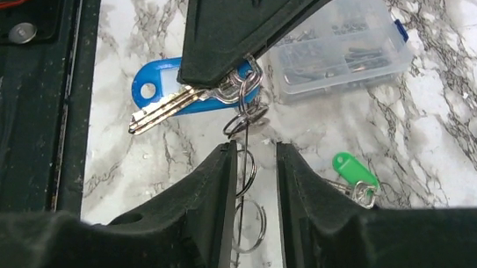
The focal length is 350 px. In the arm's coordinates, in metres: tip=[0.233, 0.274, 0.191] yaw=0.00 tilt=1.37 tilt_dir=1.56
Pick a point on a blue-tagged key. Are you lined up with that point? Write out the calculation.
Blue-tagged key: at (156, 76)
Spot straight below the gripper: (253, 226)
Gap right in the image: about -0.038 m
Gap up in the image: about 0.017 m
Image right, in the arm's axes = (cos(yaw), sin(yaw)) = (cos(0.00), sin(0.00)) = (1.000, 0.000)
Image up, in the arm's axes = (-sin(yaw), cos(yaw)) = (0.000, 1.000)
Move = gap right * image right + gap up * image up = -0.038 * (1.000, 0.000) + 0.017 * (0.000, 1.000) = (-0.038, 0.017) m
Goal = tip + move = (0.233, 0.274) + (-0.038, 0.017) = (0.195, 0.291) m
Distance to move = sqrt((-0.038)^2 + 0.017^2) = 0.042 m
Lined up (within 0.02 m)? 0.042 >= 0.02, so no
